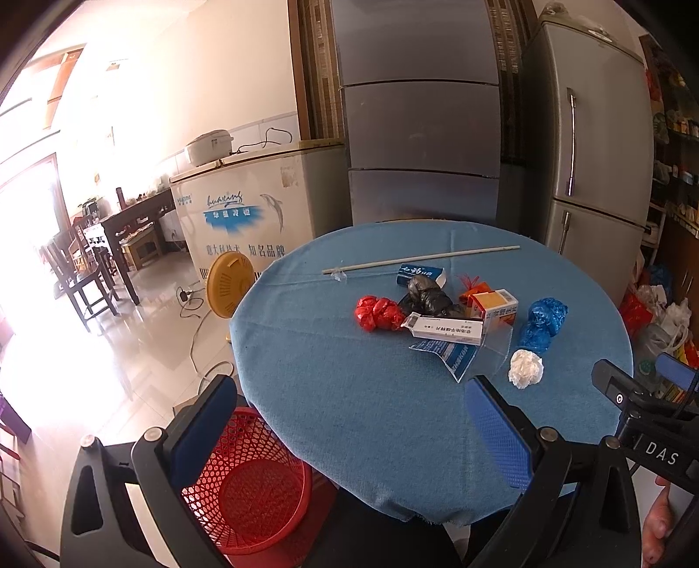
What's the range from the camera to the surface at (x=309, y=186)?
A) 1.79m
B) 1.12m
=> B)
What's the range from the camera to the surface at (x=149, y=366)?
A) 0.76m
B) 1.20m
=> B)
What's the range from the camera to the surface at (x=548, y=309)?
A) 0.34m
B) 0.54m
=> A)
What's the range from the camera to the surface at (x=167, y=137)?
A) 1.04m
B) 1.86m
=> B)
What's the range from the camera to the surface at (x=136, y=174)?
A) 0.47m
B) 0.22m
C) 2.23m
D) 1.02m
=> C)
